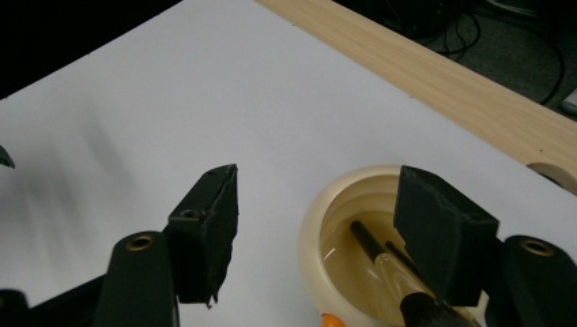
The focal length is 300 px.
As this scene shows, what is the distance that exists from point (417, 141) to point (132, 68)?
39.4 centimetres

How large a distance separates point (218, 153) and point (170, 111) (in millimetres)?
101

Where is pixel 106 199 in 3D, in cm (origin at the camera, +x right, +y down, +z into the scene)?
(-19.5, 3.9, 31.7)

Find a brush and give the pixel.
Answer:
[436, 309]

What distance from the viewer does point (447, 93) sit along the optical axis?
0.344m

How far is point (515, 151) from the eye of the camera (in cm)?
29.4

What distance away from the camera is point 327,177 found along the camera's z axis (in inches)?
11.29

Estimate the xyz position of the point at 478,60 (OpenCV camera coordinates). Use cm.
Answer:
(77.9, -42.0, 120.1)

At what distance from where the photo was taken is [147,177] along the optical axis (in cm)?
32.3

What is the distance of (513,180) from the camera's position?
0.847 ft

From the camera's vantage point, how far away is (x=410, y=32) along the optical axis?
1.291 meters

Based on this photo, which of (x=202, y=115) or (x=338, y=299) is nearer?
(x=338, y=299)

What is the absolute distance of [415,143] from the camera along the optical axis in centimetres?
29.1

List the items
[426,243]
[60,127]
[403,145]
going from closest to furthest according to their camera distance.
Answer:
[426,243]
[403,145]
[60,127]

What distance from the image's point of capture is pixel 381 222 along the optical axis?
0.228 m

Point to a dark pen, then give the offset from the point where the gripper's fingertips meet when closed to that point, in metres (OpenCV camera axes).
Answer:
(370, 247), offset (0.047, 0.050, 0.087)

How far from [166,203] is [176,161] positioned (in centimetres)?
5.1

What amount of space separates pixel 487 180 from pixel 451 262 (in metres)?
0.236
